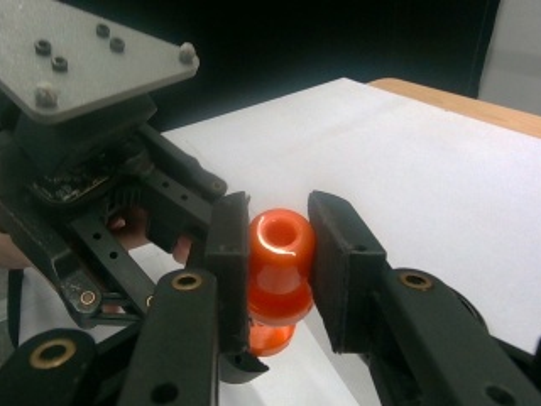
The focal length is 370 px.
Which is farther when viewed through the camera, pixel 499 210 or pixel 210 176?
pixel 499 210

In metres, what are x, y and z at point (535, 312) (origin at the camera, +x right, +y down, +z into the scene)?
(0.156, 0.065, 0.227)

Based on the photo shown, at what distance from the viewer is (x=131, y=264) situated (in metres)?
0.13

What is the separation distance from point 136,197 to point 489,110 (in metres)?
0.50

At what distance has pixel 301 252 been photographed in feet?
0.30

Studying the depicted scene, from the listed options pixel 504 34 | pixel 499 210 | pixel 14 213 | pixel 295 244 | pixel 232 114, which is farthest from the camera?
pixel 504 34

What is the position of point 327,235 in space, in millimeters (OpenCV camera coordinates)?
(13, 8, 86)

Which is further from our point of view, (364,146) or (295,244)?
(364,146)

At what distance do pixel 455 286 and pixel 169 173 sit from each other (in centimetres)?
19.7

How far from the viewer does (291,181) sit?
1.221 ft

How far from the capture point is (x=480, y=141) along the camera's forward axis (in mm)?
401

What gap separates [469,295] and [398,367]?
0.672ft

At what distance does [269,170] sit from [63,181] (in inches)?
10.79

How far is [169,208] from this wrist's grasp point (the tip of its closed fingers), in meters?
0.07

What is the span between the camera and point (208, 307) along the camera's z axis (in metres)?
0.06

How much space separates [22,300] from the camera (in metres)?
0.27

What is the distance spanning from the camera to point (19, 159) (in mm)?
133

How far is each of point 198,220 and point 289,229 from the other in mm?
71

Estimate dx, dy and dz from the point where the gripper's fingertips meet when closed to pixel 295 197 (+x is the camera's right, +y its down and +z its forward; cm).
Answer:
(2.1, -1.2, 23.7)

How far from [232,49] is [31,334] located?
2.330ft

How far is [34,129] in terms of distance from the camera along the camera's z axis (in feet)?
0.37

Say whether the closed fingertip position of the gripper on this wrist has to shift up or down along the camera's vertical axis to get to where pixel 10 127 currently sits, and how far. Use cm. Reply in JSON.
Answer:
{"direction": "up", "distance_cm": 3.3}

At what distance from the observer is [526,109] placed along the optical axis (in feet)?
4.99

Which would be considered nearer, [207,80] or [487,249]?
[487,249]

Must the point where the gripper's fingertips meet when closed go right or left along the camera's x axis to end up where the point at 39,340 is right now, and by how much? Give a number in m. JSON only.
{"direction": "left", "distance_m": 0.037}

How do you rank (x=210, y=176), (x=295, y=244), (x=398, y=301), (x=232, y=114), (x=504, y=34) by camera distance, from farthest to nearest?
(x=504, y=34), (x=232, y=114), (x=210, y=176), (x=295, y=244), (x=398, y=301)

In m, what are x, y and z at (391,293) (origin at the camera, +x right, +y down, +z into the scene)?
(0.021, 0.016, 0.067)
